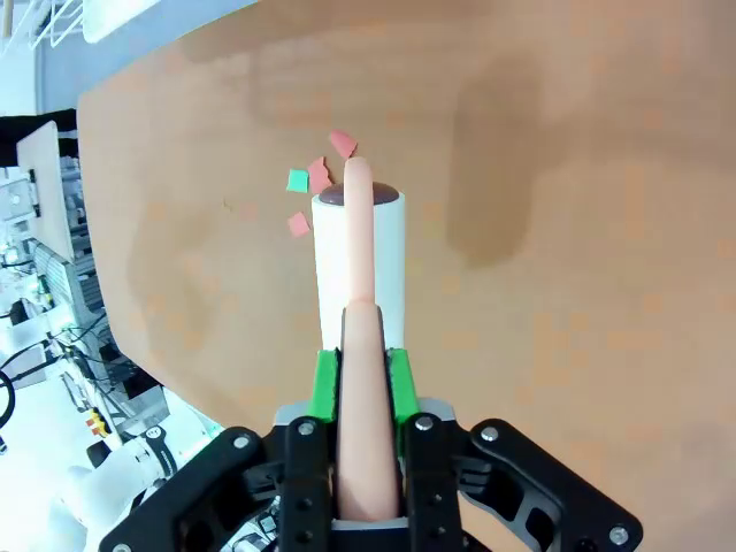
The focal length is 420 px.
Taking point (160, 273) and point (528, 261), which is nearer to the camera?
point (528, 261)

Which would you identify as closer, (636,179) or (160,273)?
(636,179)

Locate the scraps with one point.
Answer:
(316, 178)

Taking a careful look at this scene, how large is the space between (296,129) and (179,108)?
0.221m

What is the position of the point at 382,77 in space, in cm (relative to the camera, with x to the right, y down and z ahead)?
(1.1, -16.4, 30.4)

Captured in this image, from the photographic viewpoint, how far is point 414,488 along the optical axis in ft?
0.283

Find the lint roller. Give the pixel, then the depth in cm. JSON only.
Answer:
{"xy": [359, 259], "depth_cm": 16.8}

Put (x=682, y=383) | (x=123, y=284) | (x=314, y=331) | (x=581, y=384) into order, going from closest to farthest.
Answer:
(x=682, y=383) → (x=581, y=384) → (x=314, y=331) → (x=123, y=284)

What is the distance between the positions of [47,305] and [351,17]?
8.019 feet

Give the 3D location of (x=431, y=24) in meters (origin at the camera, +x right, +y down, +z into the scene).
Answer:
(0.047, -0.193, 0.267)

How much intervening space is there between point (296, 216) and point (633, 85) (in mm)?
312

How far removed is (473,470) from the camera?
0.331ft

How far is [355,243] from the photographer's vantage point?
6.55 inches

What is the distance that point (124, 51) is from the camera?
2090mm

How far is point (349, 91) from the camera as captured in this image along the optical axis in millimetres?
325

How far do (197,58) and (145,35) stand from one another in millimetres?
2224

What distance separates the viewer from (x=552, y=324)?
280 mm

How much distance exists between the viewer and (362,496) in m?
0.093

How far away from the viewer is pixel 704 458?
22.3 centimetres
